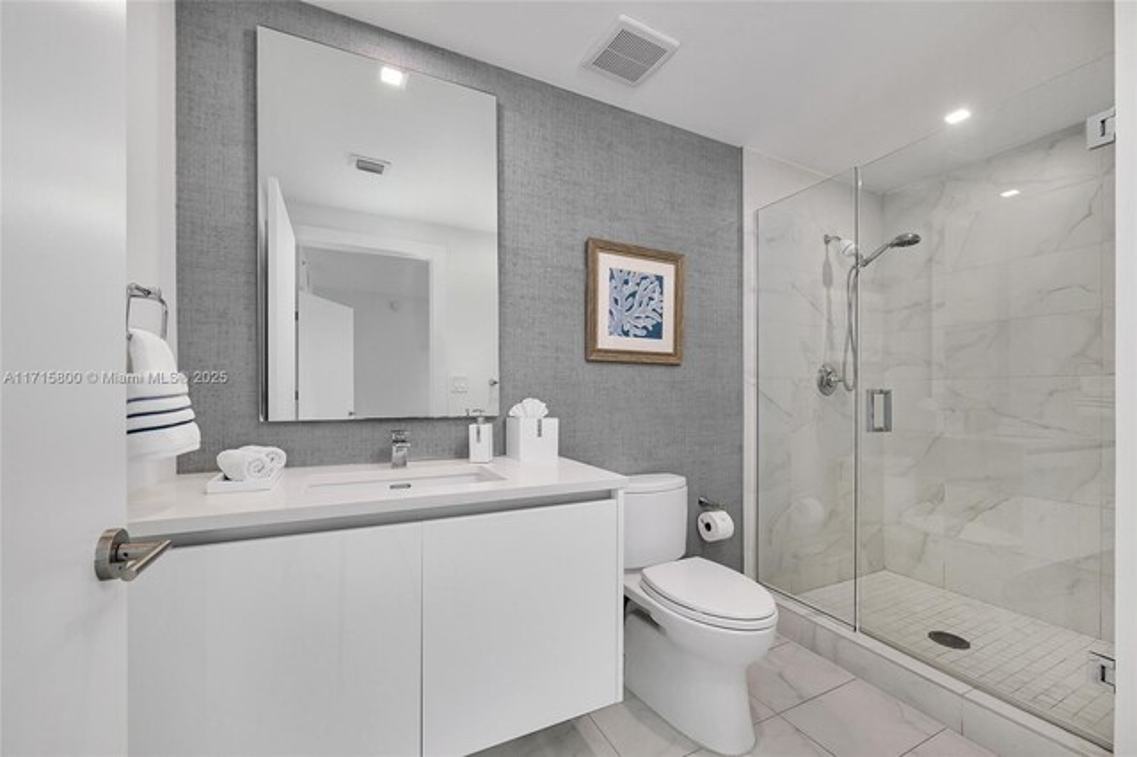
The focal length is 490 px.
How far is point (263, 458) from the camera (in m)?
1.282
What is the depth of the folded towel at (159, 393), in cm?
98.3
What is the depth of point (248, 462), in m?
1.189
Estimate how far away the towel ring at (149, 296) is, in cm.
105.1
